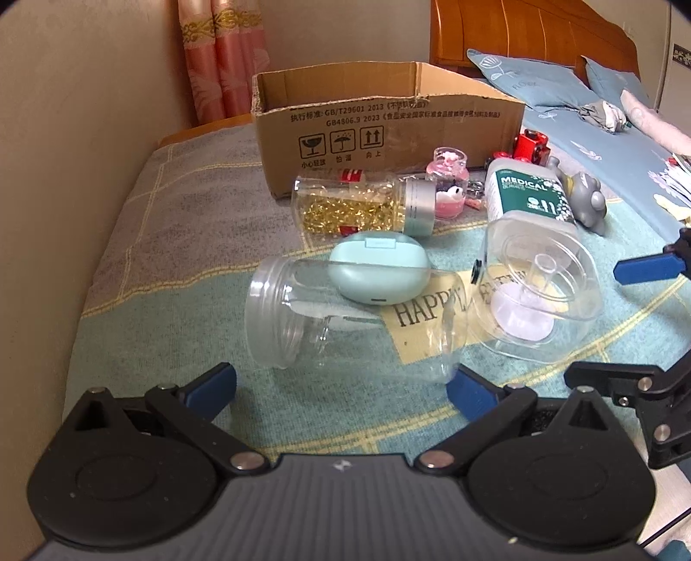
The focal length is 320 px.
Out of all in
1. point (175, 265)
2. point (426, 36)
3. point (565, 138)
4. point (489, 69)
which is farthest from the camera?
point (426, 36)

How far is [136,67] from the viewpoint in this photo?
0.319 metres

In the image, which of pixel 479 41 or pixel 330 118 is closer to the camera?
pixel 330 118

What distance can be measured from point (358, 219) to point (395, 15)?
1.420 m

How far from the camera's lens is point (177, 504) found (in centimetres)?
4.3

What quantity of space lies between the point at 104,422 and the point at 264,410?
8.1 cm

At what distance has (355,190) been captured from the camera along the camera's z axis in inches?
7.79

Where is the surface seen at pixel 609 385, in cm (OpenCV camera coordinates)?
(12.0, 4.3, 10.3)

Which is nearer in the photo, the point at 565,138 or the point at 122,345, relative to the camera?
the point at 122,345

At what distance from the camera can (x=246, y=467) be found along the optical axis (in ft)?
0.190

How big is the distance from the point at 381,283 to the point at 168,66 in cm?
64.6

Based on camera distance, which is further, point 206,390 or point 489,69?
point 489,69

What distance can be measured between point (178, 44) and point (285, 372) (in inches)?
30.94

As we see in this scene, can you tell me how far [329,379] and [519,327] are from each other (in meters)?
0.110

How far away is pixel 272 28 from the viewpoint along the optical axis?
0.957m

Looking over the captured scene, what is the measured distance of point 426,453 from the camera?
0.062 metres

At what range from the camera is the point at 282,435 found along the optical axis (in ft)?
0.442

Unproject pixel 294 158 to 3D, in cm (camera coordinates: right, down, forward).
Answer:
(-3.8, -10.3, 23.5)

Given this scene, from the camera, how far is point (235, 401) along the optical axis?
14.7 cm

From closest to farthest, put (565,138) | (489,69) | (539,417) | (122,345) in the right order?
(539,417) < (122,345) < (565,138) < (489,69)

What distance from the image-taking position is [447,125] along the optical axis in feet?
0.792

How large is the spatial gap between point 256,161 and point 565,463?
33.9cm

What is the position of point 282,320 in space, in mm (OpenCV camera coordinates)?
(-25, 13, 131)
